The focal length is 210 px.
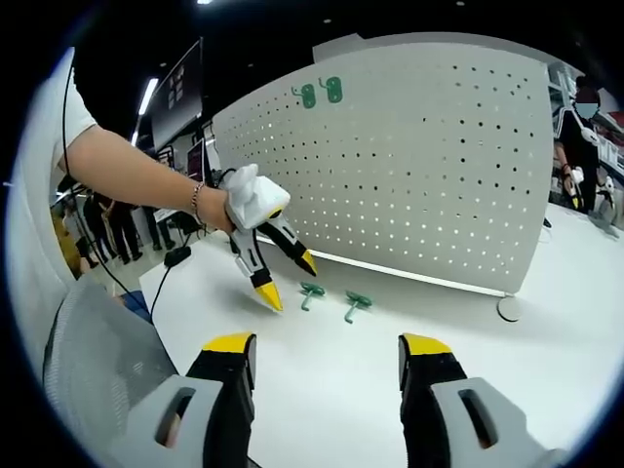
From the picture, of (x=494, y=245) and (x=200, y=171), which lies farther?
(x=200, y=171)

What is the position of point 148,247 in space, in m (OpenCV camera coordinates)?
(-3.110, 0.131, 2.678)

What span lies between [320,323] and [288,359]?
7.3cm

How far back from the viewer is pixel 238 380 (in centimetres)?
6.1

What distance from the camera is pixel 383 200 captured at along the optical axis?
0.305 meters

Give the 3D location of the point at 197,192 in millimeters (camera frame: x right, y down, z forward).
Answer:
(-199, -74, 274)

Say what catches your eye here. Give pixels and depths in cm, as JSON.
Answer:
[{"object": "pegboard", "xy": [439, 166], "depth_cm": 23.3}]

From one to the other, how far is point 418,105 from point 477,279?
10.84 inches

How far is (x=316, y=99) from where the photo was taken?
0.922 ft

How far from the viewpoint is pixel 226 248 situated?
21.24 inches

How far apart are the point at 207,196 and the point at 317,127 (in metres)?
0.209

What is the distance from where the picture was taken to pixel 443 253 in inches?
11.19

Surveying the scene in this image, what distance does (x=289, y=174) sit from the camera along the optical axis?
387mm

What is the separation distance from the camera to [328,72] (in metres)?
0.245

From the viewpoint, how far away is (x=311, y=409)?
0.543 ft

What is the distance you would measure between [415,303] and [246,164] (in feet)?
1.511

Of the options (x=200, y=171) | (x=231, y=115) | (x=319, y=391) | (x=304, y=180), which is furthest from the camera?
(x=200, y=171)

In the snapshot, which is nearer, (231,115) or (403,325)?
(403,325)
